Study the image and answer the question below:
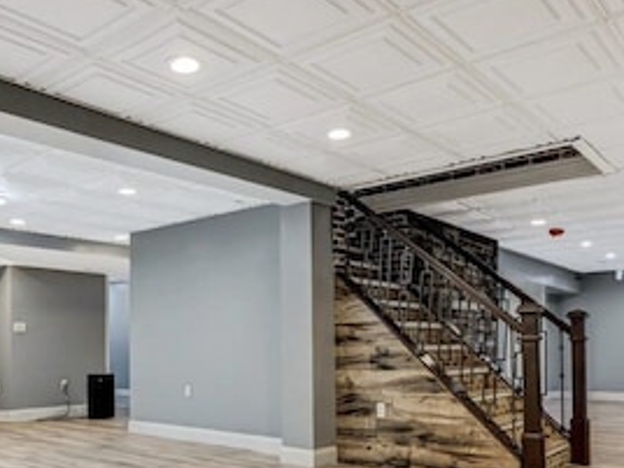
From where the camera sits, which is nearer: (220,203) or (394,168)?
(394,168)

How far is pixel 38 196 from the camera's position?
6.28 meters

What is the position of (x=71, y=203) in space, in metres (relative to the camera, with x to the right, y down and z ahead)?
(-2.60, -0.29, 6.63)

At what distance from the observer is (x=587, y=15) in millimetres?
3230

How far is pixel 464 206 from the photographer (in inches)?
281

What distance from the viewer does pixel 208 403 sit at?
23.0ft

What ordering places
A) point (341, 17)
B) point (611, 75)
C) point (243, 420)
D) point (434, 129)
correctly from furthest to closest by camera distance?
1. point (243, 420)
2. point (434, 129)
3. point (611, 75)
4. point (341, 17)

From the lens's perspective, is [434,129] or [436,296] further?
[436,296]

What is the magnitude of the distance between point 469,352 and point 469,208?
5.40 ft

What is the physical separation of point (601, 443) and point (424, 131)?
15.9ft

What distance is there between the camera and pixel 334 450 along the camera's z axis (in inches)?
228

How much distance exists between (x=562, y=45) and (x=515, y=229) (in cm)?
552

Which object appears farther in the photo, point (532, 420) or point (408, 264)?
point (408, 264)

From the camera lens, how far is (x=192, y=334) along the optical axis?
7342mm

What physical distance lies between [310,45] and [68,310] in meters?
8.50

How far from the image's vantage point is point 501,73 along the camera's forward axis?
149 inches

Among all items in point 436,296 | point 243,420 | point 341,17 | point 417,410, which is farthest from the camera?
point 436,296

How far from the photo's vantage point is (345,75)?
374 cm

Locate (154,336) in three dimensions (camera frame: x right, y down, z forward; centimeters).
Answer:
(-203, 134, 773)

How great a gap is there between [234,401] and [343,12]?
4830mm

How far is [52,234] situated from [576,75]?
270 inches

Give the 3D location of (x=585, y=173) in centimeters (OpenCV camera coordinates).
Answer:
(237, -47, 576)

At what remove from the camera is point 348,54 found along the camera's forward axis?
3494 mm
